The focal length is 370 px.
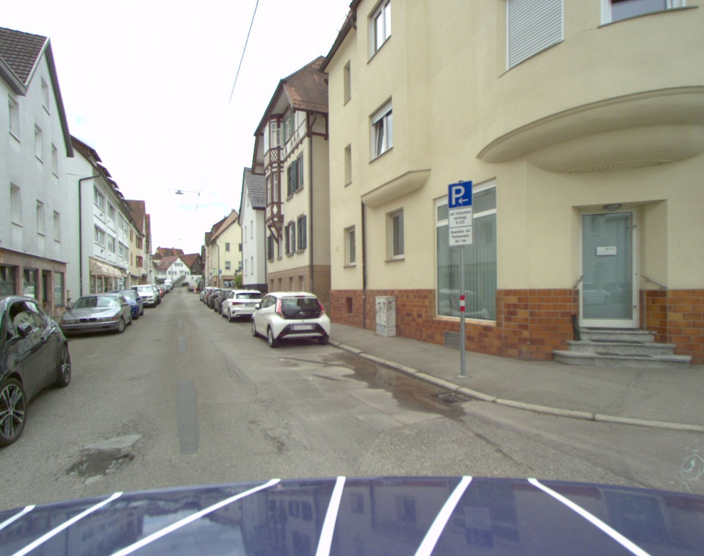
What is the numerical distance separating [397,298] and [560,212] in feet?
16.1

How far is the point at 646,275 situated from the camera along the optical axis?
641 centimetres

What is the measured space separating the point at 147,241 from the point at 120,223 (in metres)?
34.6

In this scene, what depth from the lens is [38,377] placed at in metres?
5.05

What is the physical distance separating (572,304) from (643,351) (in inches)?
52.6

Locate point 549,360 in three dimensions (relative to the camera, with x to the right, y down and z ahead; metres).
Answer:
(3.41, 1.43, 6.52)

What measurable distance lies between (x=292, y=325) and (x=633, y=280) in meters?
7.19

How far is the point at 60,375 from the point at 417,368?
6320 millimetres

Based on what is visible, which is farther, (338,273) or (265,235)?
(265,235)

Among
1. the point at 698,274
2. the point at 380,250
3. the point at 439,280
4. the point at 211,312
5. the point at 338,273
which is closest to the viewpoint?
the point at 698,274

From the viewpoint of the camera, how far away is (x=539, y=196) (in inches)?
262

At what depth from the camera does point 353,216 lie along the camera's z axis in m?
13.3

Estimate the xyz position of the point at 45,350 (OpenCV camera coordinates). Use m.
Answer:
(-4.53, 1.07, 5.34)

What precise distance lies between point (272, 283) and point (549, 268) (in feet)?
68.6

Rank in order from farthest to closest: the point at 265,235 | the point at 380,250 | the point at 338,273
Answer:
the point at 265,235 → the point at 338,273 → the point at 380,250

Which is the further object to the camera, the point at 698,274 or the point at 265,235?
the point at 265,235

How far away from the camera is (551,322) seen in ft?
21.5

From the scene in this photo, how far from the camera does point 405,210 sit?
10.2 meters

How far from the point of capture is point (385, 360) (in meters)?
8.36

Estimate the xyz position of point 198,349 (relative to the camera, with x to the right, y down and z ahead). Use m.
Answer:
(-4.24, 1.96, 10.08)

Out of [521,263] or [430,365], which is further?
[430,365]

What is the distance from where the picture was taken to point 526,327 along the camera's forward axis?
21.9ft

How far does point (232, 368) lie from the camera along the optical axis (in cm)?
779
